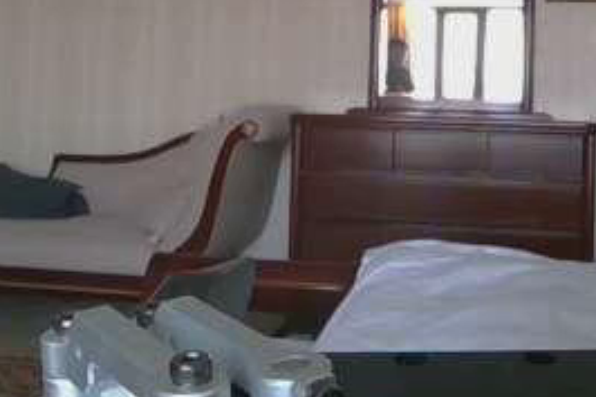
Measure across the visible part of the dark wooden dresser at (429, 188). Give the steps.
Actual span: about 108.6 cm
Opposite edges: (292, 188), (592, 188)
Span in pixels = 592 - 292 = 300 px
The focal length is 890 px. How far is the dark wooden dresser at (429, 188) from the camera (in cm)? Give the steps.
Depth = focal length * actual span / span in pixels = 890 * 108.6 / 300 = 322.2 cm
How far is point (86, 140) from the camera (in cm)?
378.2
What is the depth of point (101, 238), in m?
3.188
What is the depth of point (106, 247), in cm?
307.8
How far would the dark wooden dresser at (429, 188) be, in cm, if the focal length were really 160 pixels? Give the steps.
Depth = focal length * actual span / span in pixels = 160 * 108.6 / 300 = 57.9 cm
